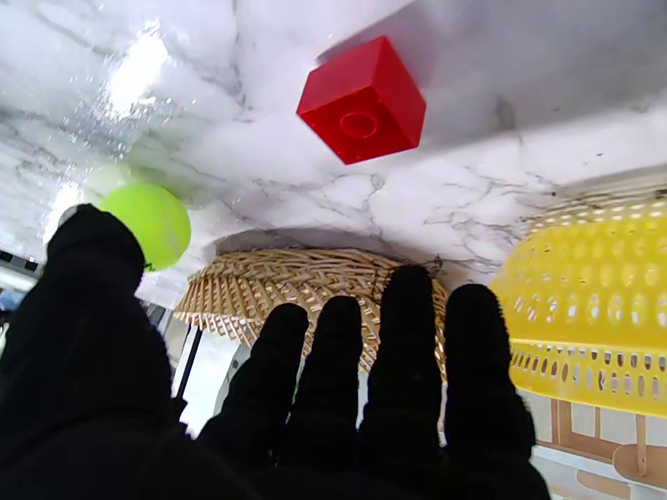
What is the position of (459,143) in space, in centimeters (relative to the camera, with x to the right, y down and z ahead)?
(5.2, -4.4, 16.4)

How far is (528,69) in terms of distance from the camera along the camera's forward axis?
12.6 cm

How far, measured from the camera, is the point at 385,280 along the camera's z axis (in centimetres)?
27.2

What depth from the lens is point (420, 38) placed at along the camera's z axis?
124mm

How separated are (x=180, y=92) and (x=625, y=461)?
2.412 feet

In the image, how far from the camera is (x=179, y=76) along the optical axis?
16.1 centimetres

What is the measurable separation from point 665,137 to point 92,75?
0.234m

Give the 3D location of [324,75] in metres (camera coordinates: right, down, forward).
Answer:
(-0.003, -0.060, 0.133)

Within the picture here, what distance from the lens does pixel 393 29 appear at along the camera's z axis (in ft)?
0.404

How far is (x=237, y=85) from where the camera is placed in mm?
160

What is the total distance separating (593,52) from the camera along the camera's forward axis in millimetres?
117

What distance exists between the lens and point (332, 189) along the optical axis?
22.0 centimetres

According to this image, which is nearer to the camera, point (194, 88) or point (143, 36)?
point (143, 36)

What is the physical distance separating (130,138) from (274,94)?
11.1cm

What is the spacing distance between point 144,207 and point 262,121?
11.8cm

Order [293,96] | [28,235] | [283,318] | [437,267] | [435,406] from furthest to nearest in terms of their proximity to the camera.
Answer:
[28,235] > [437,267] > [293,96] > [283,318] > [435,406]

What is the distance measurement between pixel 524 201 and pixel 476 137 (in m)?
0.053

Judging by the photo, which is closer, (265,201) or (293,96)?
(293,96)

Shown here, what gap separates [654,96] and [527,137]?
0.037 metres

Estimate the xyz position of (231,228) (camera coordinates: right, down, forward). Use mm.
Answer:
(-87, -18, 316)

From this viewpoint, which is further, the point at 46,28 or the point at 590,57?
the point at 46,28

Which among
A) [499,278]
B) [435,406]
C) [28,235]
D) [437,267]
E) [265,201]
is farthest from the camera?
[28,235]

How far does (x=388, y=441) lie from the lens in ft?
0.338
